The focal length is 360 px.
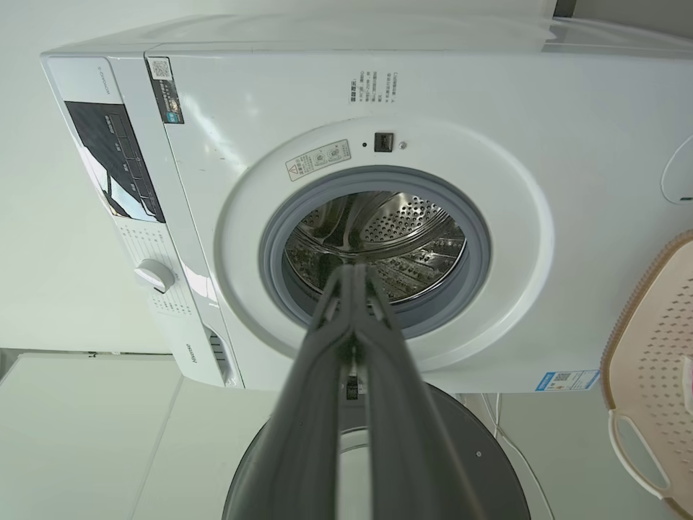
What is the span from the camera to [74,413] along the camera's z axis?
124.8 centimetres

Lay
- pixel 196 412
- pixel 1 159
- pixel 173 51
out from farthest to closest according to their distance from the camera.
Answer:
pixel 196 412 > pixel 1 159 > pixel 173 51

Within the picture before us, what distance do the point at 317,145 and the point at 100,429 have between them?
52.68 inches

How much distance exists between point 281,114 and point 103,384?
1.435m

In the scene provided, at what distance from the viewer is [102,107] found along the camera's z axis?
0.384m

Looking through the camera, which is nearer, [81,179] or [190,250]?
[190,250]

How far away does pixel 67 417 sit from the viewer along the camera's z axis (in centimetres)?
123.5

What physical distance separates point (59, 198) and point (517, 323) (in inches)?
48.67

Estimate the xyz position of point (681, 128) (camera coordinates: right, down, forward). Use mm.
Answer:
(376, -148, 381)

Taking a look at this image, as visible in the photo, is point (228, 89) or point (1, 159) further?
point (1, 159)

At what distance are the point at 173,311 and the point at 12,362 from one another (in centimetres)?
143.9

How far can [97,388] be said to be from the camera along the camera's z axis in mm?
1327

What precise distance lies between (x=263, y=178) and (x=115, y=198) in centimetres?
20.1

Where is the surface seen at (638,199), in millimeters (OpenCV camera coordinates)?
(369, -76, 438)

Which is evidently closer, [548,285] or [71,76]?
[71,76]

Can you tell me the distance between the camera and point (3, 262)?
3.853ft

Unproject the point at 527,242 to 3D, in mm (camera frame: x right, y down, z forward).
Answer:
(254, -25, 498)

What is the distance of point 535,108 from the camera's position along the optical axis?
0.370m

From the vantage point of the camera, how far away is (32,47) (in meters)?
0.784

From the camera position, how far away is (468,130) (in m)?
0.386

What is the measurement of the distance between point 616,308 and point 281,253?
0.538 meters

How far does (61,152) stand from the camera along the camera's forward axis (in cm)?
93.9

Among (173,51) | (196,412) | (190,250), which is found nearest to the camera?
(173,51)
